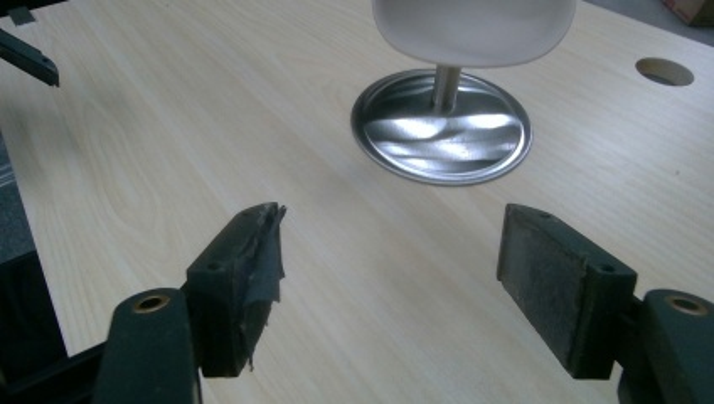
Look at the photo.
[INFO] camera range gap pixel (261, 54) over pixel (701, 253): 5.8 in.
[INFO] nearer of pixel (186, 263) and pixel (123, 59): Pixel (186, 263).
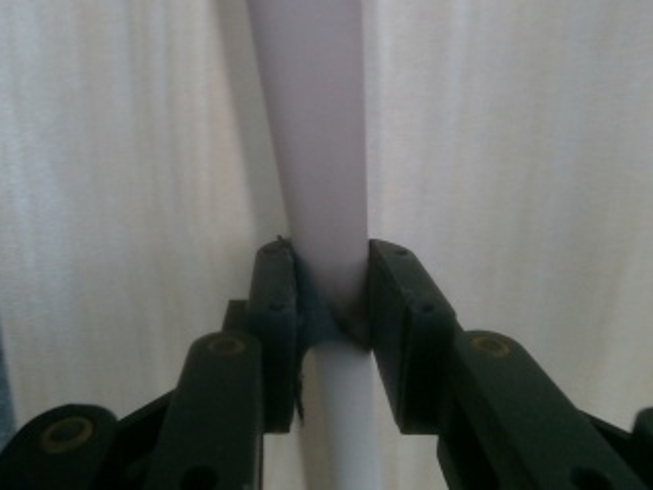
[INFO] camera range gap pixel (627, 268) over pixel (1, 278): 1.6 in.
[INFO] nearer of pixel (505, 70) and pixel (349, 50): Pixel (349, 50).
